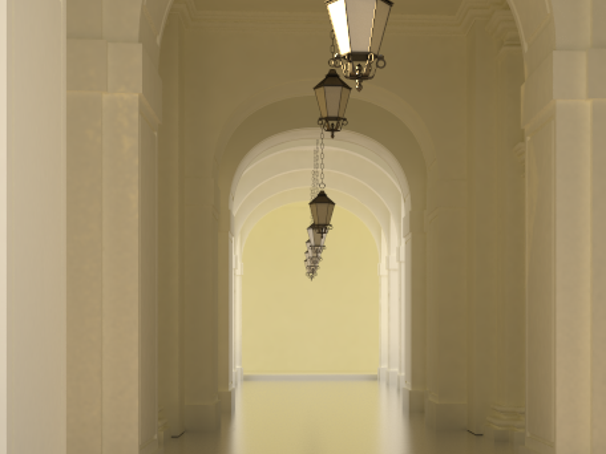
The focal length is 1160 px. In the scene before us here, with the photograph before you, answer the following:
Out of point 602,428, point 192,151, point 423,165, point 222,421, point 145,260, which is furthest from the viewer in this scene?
point 423,165

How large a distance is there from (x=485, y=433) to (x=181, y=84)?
278 inches

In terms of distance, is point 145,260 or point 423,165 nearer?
point 145,260

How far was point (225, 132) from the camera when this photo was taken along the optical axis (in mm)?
19275

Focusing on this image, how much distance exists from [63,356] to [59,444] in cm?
51

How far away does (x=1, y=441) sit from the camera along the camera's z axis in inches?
214

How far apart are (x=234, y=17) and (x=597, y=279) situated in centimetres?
1022

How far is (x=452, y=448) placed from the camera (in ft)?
50.3

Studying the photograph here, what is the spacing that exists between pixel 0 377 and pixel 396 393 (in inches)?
985

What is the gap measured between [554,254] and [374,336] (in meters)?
35.1

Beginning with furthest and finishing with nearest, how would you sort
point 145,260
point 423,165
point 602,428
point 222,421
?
point 423,165 > point 222,421 > point 145,260 > point 602,428

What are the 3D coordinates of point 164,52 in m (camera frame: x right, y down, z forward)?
(-2.05, -2.58, 17.84)

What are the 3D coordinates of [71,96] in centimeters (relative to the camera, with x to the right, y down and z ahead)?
(-193, -108, 1006)

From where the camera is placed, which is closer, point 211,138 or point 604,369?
point 604,369

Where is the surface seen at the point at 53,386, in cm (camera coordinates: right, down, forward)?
(-138, 89, 651)

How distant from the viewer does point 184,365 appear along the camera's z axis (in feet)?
59.9

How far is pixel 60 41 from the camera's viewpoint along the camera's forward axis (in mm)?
6877

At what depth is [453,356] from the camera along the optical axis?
18416mm

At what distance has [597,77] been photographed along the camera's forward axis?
1006 centimetres

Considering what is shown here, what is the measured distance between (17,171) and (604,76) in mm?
5925

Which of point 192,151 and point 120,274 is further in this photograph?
point 192,151

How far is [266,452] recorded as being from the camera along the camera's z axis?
14960 mm

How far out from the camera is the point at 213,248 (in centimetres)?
1886
